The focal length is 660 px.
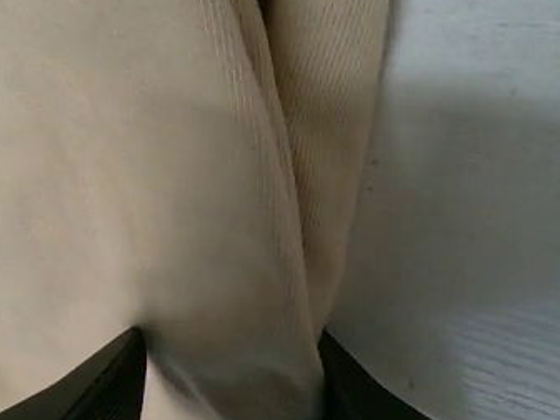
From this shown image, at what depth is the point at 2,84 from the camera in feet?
0.445

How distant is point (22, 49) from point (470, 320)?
0.097 m

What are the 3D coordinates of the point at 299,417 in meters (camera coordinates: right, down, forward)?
(0.004, 0.043, 0.132)

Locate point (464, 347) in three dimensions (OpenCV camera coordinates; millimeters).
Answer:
(34, 25, 119)

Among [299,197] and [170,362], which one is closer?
[299,197]

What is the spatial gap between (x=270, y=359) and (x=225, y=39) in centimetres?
6.2

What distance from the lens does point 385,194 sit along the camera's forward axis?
10.7 cm

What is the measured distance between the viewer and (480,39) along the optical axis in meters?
0.084

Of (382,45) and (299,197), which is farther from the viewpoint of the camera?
(299,197)

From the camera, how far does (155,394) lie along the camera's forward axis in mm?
161

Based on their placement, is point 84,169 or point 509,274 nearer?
point 509,274

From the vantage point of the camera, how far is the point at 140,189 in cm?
12.3

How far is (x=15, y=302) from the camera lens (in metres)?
0.192

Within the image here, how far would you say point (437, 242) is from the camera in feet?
0.352

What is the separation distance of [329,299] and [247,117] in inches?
1.67

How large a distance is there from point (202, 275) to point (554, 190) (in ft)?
0.210

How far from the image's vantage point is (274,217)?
10.9 centimetres

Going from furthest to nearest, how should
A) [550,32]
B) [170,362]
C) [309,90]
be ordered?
1. [170,362]
2. [309,90]
3. [550,32]

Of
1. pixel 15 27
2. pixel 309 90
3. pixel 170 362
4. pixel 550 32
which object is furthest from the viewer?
pixel 170 362

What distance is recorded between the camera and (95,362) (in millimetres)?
116

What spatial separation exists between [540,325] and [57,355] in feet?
0.470

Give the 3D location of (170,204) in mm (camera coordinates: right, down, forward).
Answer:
(-20, -1, 120)

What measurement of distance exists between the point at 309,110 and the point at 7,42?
64 millimetres
